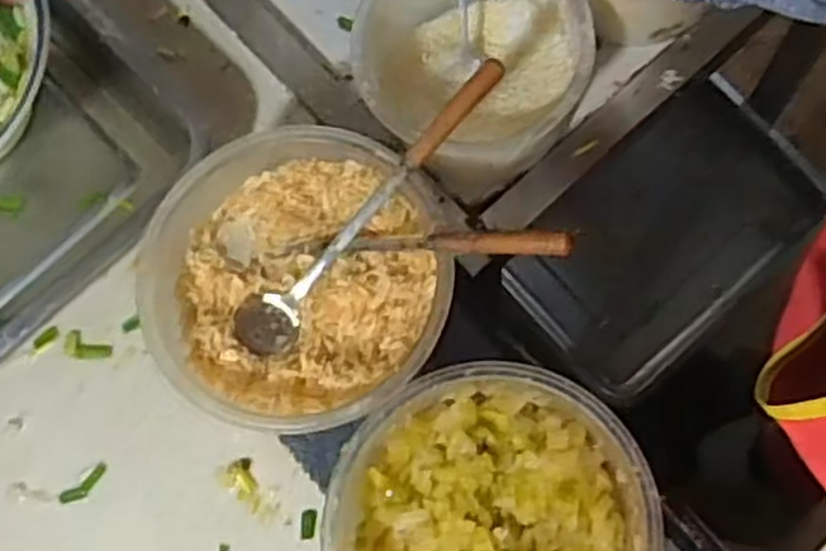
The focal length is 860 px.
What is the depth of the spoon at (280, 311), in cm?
44.7
